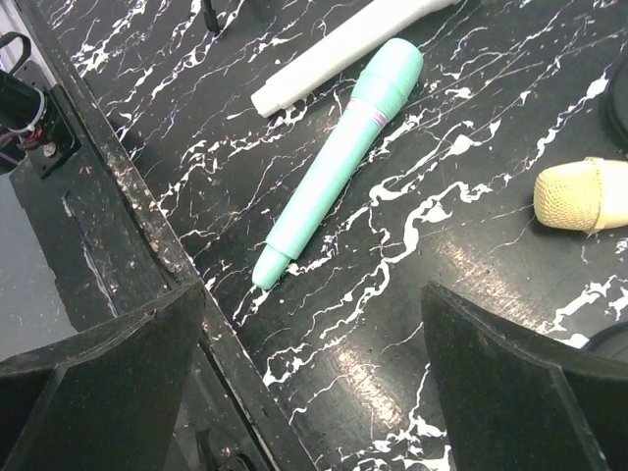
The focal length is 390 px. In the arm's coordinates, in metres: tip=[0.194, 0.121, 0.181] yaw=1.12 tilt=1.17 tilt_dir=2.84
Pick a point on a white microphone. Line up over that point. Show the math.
White microphone: at (383, 19)
Where the gripper would land: (383, 320)
Gap right in the picture ≈ 0.018 m
Gap up in the picture ≈ 0.257 m
Picture right, in the arm's axes = (cos(yaw), sin(yaw)) = (cos(1.12), sin(1.12)) = (0.436, 0.900)
Picture up, in the arm's axes = (-sin(yaw), cos(yaw)) = (-0.900, 0.436)
Move = gap right × picture right + gap up × picture up = 0.018 × (0.436, 0.900) + 0.257 × (-0.900, 0.436) = (-0.223, 0.128) m
New position = tip + move = (0.194, 0.121) + (-0.223, 0.128) = (-0.029, 0.249) m
Distance to move = √((-0.223)² + 0.128²) = 0.257 m
Lined up before moving (within 0.02 m)? 0.257 ≥ 0.02, so no
